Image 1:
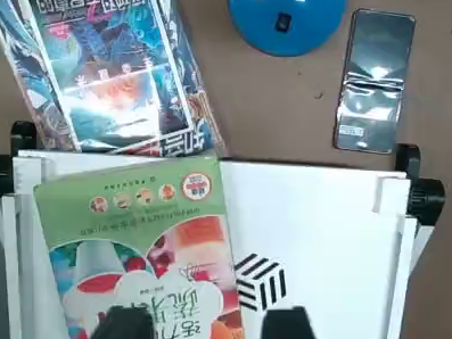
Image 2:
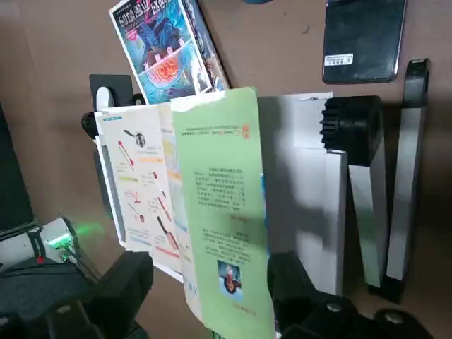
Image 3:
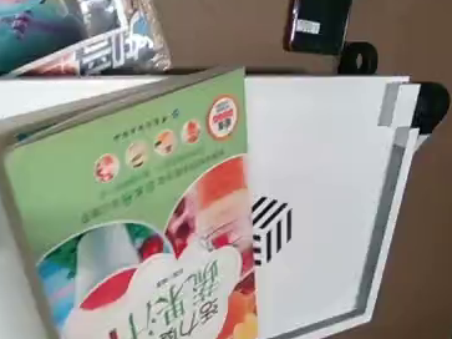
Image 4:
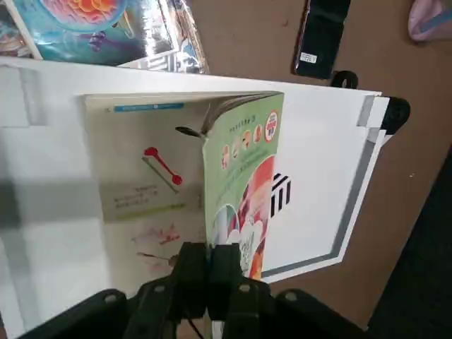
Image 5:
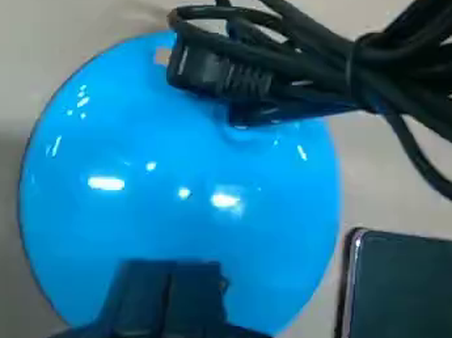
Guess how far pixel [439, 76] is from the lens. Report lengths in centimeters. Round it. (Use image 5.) 11 centimetres
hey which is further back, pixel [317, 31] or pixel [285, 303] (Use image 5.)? pixel [285, 303]
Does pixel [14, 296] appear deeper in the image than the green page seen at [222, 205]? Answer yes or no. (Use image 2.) yes
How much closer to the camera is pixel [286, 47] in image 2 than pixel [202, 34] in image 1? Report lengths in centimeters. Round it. 20 centimetres
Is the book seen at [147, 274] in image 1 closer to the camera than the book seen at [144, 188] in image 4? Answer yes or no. no
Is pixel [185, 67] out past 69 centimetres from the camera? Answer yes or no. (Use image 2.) no
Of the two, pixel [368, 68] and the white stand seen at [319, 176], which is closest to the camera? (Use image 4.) the white stand seen at [319, 176]
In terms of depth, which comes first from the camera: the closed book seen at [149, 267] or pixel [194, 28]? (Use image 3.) the closed book seen at [149, 267]
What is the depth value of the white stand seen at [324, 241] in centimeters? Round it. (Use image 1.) 46 centimetres
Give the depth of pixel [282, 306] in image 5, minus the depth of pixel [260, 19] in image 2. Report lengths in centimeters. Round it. -13 centimetres
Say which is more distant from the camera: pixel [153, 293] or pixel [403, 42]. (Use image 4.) pixel [403, 42]
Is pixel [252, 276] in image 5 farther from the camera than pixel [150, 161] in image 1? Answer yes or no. no
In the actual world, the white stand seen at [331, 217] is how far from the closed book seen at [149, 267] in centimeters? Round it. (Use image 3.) 21 centimetres
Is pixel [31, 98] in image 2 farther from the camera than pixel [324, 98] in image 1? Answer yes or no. yes
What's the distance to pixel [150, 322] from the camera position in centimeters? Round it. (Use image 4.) 8 centimetres
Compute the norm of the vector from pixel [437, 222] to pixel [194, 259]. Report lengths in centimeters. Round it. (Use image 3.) 56 centimetres
